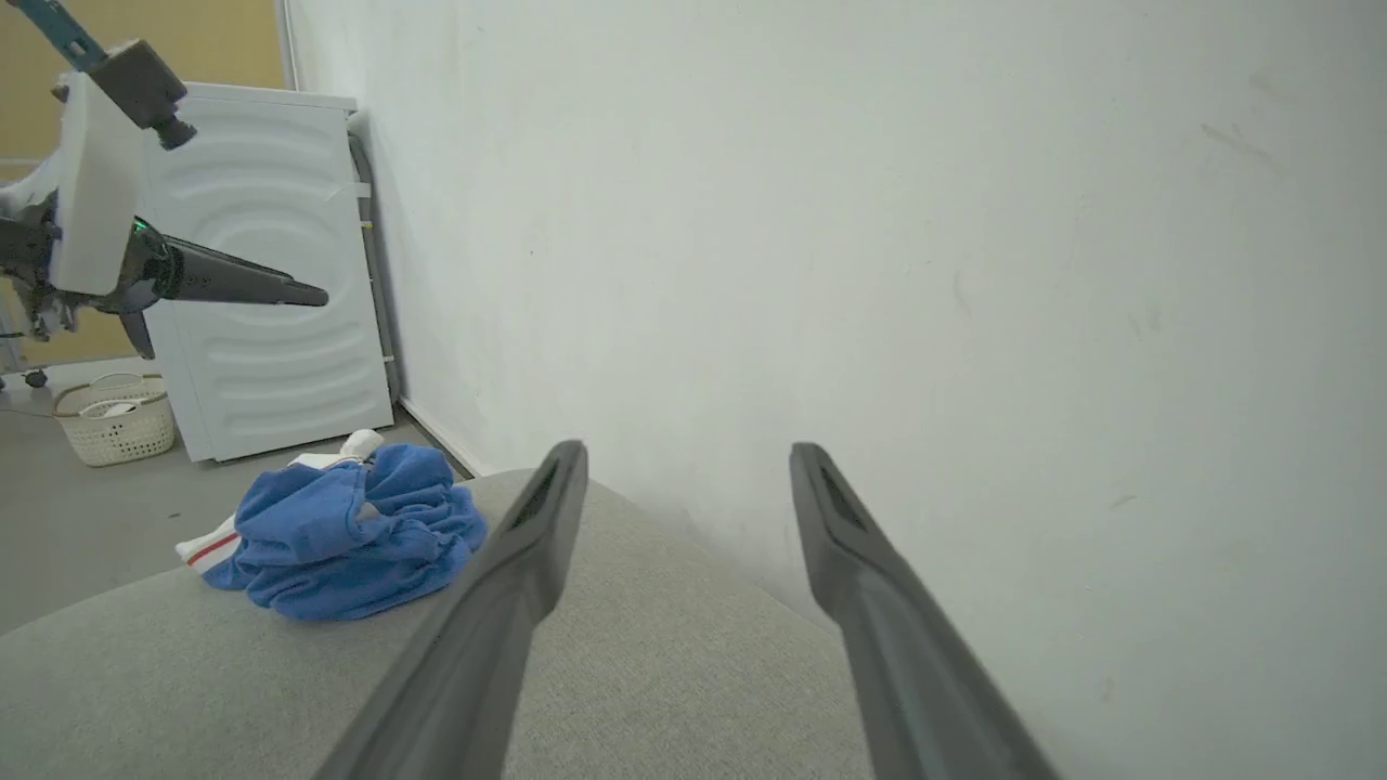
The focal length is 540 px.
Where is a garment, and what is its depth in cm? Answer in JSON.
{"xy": [346, 535], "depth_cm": 30.8}
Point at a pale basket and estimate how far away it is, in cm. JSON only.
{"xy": [115, 418], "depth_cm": 127.5}
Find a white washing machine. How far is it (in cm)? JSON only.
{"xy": [284, 373], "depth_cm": 135.5}
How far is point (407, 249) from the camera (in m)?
1.31
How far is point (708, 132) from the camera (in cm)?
48.6
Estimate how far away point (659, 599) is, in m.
0.39
